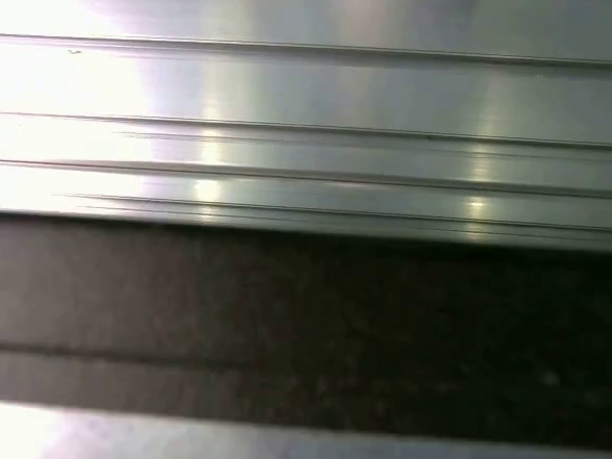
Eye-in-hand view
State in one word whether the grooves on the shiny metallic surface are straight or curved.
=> Straight
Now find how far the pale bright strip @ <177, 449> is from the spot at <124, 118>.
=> 157 mm
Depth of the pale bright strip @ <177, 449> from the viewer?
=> 178 mm
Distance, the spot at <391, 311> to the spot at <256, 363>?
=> 62 mm
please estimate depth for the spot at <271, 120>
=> 199 mm
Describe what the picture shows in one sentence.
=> A close-up view shows a shiny, silvery grooved surface above a dark brownish-black band, with a pale bright strip along the bottom edge.
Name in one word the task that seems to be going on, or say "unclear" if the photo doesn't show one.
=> Unclear
